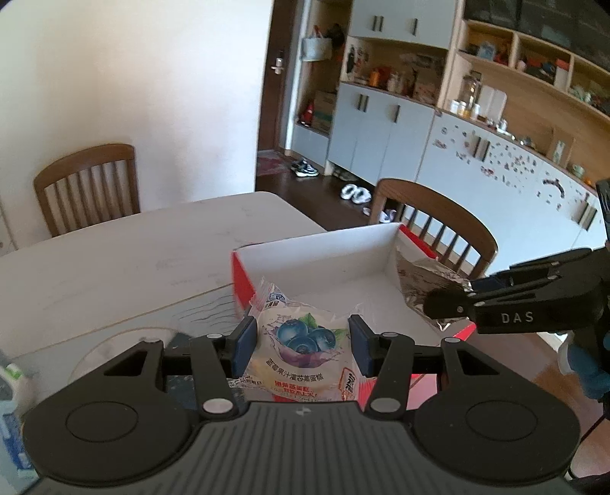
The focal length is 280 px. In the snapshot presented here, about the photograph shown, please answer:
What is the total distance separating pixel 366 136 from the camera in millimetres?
2154

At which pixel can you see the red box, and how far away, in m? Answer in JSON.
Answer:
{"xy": [244, 282], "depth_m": 0.332}

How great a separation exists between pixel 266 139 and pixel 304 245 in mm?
2902

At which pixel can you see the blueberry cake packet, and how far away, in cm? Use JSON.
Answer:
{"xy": [301, 352], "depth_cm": 13.3}

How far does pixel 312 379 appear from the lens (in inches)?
5.13

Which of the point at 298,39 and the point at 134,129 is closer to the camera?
the point at 134,129

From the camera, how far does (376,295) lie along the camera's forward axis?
1.496ft

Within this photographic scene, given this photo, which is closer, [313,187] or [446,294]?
[446,294]

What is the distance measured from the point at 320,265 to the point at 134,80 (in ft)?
3.330

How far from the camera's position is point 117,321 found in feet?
1.141

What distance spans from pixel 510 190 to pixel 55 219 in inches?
90.62

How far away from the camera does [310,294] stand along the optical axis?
0.449 meters

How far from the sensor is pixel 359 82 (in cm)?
214.5

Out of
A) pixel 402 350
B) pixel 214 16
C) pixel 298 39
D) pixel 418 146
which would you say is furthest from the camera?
pixel 298 39

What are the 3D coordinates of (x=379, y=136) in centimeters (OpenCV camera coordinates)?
(60.8, -92.7, 205.3)

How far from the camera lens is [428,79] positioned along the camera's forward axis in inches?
69.29

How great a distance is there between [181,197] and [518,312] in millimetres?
1336

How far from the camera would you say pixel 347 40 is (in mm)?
1910

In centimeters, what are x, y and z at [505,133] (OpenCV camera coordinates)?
(132.2, -79.3, 138.3)
